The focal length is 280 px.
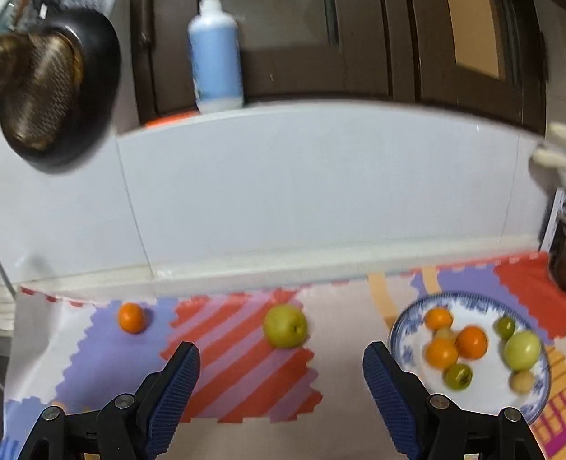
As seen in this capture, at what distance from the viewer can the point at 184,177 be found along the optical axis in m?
0.32

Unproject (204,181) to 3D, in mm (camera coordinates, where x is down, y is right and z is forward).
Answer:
(-60, -95, 326)

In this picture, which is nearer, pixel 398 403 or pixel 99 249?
pixel 398 403

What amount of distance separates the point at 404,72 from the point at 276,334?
0.40m

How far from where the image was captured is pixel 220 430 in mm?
199

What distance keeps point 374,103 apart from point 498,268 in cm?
34.1

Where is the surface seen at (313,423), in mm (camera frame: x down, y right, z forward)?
(170, 28, 202)

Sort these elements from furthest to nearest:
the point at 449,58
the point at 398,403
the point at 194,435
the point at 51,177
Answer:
1. the point at 449,58
2. the point at 51,177
3. the point at 194,435
4. the point at 398,403

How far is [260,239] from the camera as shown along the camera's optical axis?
1.195 ft

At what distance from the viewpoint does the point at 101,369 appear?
0.855 feet

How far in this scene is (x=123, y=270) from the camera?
1.207 ft

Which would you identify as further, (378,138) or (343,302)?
(343,302)

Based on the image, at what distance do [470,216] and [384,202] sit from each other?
16.1 cm

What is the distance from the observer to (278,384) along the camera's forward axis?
0.25 meters

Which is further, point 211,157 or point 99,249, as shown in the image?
point 99,249

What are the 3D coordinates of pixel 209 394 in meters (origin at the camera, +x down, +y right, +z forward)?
(0.163, -0.075, 0.237)

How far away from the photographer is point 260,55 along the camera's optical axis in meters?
0.33

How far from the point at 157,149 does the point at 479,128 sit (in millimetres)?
431

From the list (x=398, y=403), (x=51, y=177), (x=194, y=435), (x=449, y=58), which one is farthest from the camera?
(x=449, y=58)

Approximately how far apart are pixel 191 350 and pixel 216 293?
281mm

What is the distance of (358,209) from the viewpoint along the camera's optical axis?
1.167ft

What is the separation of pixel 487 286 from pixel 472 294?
0.06 metres

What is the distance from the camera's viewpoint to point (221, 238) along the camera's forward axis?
36.0cm
